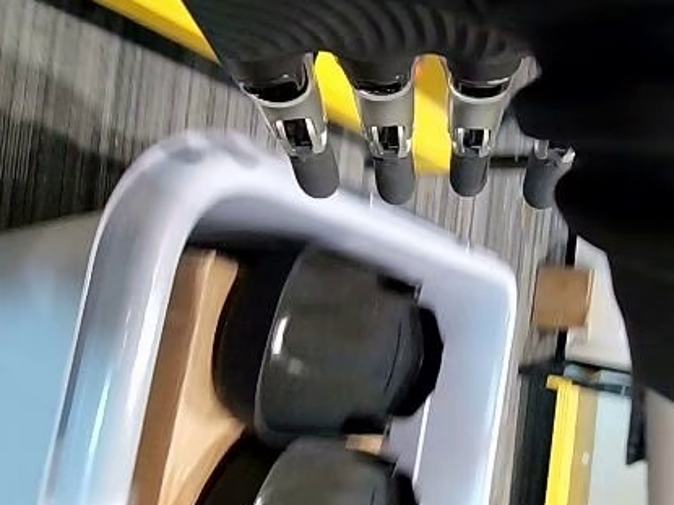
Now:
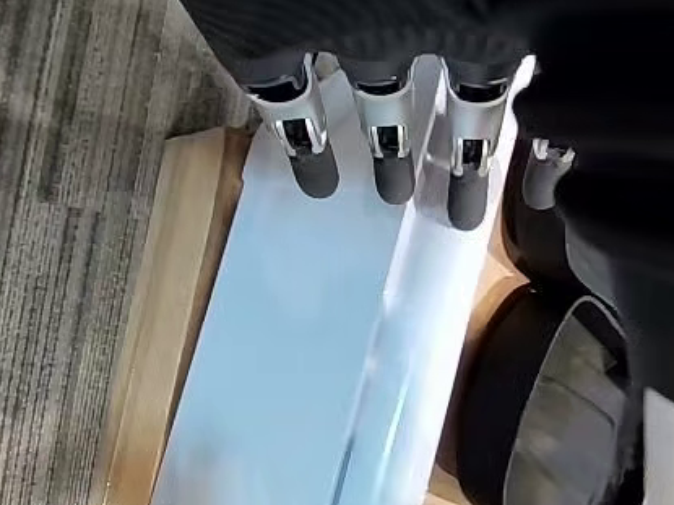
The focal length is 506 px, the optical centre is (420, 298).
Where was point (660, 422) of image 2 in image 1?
on the gripper
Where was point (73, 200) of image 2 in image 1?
out of view
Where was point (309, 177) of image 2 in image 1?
on the gripper
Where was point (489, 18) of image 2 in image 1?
on the gripper
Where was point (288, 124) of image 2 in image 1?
on the gripper
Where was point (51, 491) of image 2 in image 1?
out of view
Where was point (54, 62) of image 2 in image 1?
out of view
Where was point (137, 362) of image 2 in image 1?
out of view
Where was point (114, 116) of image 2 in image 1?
out of view
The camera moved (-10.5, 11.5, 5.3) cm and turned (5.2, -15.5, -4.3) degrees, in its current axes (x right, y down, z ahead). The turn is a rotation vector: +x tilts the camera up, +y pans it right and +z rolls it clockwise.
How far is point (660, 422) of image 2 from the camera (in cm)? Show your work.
Same point in image 1: it moves with the camera, so can't triangulate
Depth by eye ≈ 6.9 cm
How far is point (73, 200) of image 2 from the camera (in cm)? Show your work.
Same point in image 1: out of view, so can't triangulate
Depth by eye ≈ 56.6 cm
